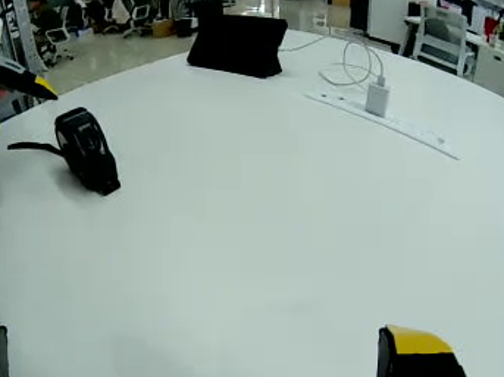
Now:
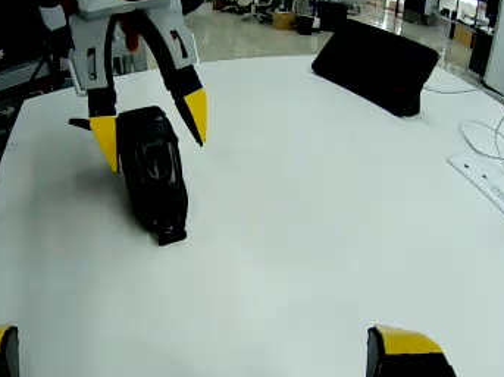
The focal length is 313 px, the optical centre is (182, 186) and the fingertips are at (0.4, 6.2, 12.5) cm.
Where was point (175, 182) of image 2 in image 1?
[105, 152]
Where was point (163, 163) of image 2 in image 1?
[94, 138]
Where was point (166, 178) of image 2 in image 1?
[98, 148]
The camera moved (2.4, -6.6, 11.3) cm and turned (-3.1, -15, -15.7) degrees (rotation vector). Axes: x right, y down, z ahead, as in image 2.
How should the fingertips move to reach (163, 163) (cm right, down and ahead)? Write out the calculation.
Match in image 1: (94, 138)
Lens distortion: small
Without the rotation = (94, 138) rotated by (3.1, 15, 15.7) degrees = (195, 112)
Disparity in y = 112 - 163 = -51 px
Pixels from centre = 112 - 186 = -74 px
Depth = (focal length * move down - pixels from centre * move ahead) / disparity = (313 * (-6.6) - (-74) * 11.3) / (-51) = (-2065.8 - (-836.2)) / (-51) = -1229.6 / (-51) = 24.1 cm
Right of the camera = (x - centre x) * depth / focal length = (163 - 182) * 24.1 / 313 = -1.5 cm
Down from the camera = (y - centre y) * depth / focal length = (163 - 186) * 24.1 / 313 = -1.8 cm
From the fingertips = (right, down, depth) - fingertips = (-1.5, -1.8, 24.1) - (0.4, 6.2, 12.5) = (-1.9, -8.0, 11.6) cm
Would closing now pinch that exact spot? no
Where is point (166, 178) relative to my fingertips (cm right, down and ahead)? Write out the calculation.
Match in image 1: (98, 148)
Lens distortion: small
Without the rotation = (98, 148) rotated by (3.1, 15, 15.7) degrees = (196, 122)
Disparity in y = 122 - 178 = -56 px
Pixels from centre = 122 - 186 = -64 px
Depth = (focal length * move down - pixels from centre * move ahead) / disparity = (313 * (-6.6) - (-64) * 11.3) / (-56) = (-2065.8 - (-723.2)) / (-56) = -1342.6 / (-56) = 24.0 cm
Right of the camera = (x - centre x) * depth / focal length = (166 - 182) * 24.0 / 313 = -1.2 cm
Down from the camera = (y - centre y) * depth / focal length = (178 - 186) * 24.0 / 313 = -0.6 cm
From the fingertips = (right, down, depth) - fingertips = (-1.2, -0.6, 24.0) - (0.4, 6.2, 12.5) = (-1.6, -6.8, 11.5) cm
Would closing now pinch that exact spot? no
